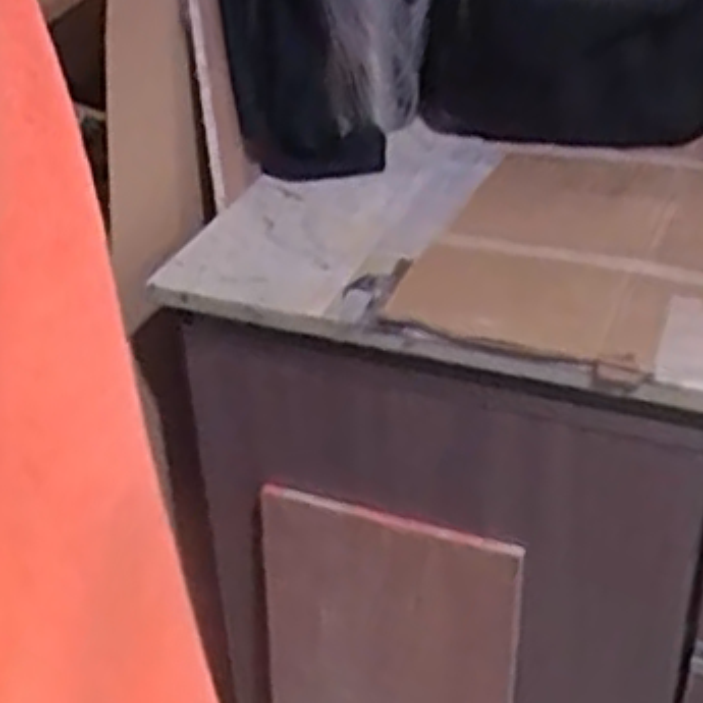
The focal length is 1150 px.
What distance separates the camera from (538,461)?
78.8 centimetres

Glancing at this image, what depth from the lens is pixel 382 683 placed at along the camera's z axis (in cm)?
94.9

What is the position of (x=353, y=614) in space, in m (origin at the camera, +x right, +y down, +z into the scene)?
(0.001, 0.211, 0.930)

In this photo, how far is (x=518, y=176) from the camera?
926 millimetres

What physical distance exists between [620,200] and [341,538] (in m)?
0.331

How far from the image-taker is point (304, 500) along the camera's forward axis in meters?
0.895

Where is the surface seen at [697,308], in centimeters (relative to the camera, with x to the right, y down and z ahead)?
(21.7, -2.7, 73.8)

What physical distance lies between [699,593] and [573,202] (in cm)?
29.8

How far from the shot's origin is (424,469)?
2.728 feet

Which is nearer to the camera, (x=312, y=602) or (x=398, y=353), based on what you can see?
(x=398, y=353)

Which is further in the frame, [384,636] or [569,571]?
[384,636]

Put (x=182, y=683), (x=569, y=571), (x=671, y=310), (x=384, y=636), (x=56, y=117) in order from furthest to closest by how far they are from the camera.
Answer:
1. (x=384, y=636)
2. (x=569, y=571)
3. (x=671, y=310)
4. (x=182, y=683)
5. (x=56, y=117)

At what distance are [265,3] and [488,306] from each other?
11.42 inches

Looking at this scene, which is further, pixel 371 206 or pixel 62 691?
pixel 371 206

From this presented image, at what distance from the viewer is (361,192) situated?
35.91 inches

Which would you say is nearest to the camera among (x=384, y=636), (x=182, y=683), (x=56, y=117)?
(x=56, y=117)

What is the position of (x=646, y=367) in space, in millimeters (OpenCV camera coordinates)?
(175, 10, 696)

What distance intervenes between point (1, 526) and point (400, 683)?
0.766 m

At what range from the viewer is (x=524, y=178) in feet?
3.015

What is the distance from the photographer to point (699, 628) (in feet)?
2.722

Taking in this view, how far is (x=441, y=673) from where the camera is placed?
926mm

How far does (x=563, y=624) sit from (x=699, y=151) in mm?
375

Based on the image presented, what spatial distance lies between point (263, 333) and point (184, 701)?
0.561 m
